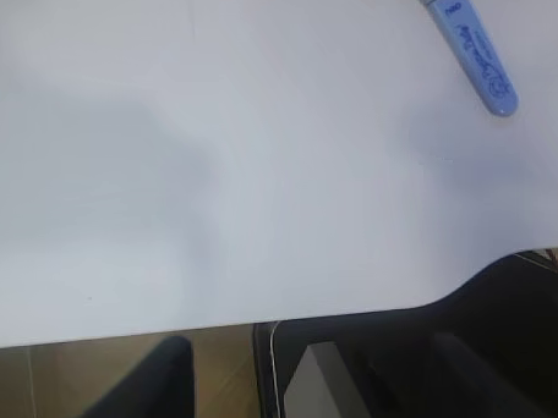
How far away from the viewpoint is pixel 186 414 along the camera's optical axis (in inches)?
4.34

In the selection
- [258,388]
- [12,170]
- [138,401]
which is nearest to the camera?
[138,401]

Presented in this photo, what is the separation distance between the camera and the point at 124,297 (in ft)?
0.972

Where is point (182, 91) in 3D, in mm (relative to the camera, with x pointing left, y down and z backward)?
(46, -57, -295)

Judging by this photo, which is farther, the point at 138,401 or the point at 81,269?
the point at 81,269

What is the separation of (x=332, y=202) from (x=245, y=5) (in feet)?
0.345

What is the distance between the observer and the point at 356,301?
1.005 feet

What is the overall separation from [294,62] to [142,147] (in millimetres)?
85

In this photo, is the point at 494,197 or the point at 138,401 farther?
the point at 494,197

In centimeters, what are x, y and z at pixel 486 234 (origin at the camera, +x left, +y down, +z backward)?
(-10.8, 1.3, -31.0)

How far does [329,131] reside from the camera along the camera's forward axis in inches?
11.88

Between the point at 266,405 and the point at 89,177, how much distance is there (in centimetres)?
68.1

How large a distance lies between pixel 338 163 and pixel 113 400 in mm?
224

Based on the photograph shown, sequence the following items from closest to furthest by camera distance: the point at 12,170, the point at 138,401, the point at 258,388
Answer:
the point at 138,401, the point at 12,170, the point at 258,388

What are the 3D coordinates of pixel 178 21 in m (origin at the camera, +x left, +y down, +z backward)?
(0.048, -0.090, -0.294)

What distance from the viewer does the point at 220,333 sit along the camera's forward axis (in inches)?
39.95

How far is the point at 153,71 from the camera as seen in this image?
0.294m

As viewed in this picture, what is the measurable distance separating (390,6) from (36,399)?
877 mm

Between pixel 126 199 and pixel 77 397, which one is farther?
pixel 77 397

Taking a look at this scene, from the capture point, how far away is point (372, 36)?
0.302 metres

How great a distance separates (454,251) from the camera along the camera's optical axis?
12.18 inches

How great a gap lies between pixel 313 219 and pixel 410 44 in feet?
0.330

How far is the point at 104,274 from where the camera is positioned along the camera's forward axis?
0.295 metres
